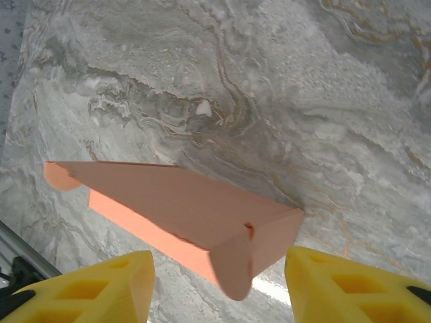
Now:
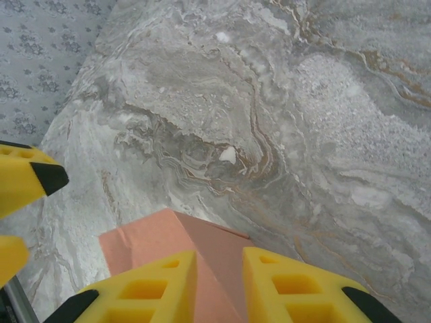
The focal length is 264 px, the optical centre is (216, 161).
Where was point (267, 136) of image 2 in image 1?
[236, 86]
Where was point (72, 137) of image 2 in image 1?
[41, 110]
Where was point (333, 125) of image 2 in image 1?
[295, 68]
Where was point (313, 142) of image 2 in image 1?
[279, 87]
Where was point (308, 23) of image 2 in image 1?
out of view
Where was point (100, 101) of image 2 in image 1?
[60, 67]
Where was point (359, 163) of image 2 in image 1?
[320, 102]
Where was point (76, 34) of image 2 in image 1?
out of view
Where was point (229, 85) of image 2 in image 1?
[192, 36]
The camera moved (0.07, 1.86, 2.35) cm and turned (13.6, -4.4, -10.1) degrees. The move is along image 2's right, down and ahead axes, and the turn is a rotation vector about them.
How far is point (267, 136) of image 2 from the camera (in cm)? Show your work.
Match in image 1: (236, 86)
Lens distortion: small
Without the rotation = (236, 86) rotated by (-13.6, 4.4, 10.1) degrees = (263, 156)
Shift in y = 156 - 136 = 20 px
Pixels from centre = 156 - 161 = -5 px
Depth = (focal length * move down - pixels from centre * move ahead) / shift = (264 * 1.86 - (-5) * 2.35) / 20 = (491.04 - (-11.75)) / 20 = 502.79 / 20 = 25.1 cm
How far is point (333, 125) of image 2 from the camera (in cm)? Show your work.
Match in image 1: (295, 68)
Lens distortion: small
Without the rotation = (295, 68) rotated by (-13.6, 4.4, 10.1) degrees = (323, 149)
Shift in y = 149 - 125 = 24 px
Pixels from centre = 149 - 161 = -12 px
Depth = (focal length * move down - pixels from centre * move ahead) / shift = (264 * 1.86 - (-12) * 2.35) / 24 = (491.04 - (-28.2)) / 24 = 519.24 / 24 = 21.6 cm
